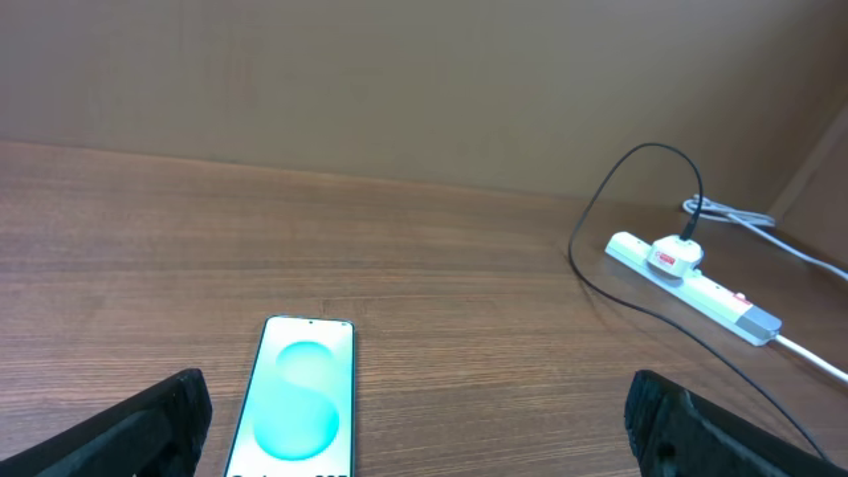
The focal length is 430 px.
Prompt: What is the phone at (x=293, y=443)'s position relative to the fingertips, in the tool frame? A rough figure will do.
Response: For the jaws to reach the phone at (x=293, y=443), they need to travel 3 inches left, 6 inches down and 4 inches forward.

